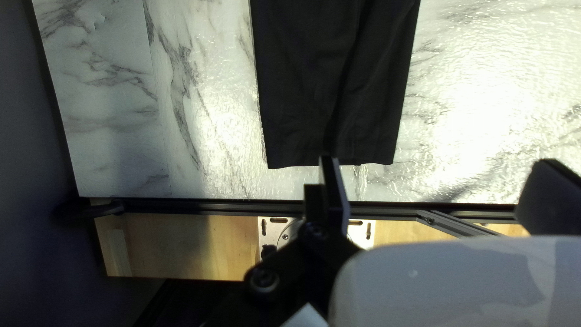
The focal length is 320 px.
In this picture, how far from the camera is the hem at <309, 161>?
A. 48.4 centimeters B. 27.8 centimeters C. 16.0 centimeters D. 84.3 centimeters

A

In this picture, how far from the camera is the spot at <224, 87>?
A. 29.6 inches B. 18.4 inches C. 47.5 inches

B

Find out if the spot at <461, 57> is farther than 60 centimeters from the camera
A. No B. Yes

A

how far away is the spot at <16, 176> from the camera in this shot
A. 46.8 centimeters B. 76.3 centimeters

A

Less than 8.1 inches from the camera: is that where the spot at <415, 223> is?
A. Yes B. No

B

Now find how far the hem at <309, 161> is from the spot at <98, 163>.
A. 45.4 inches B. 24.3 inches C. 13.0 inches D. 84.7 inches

C

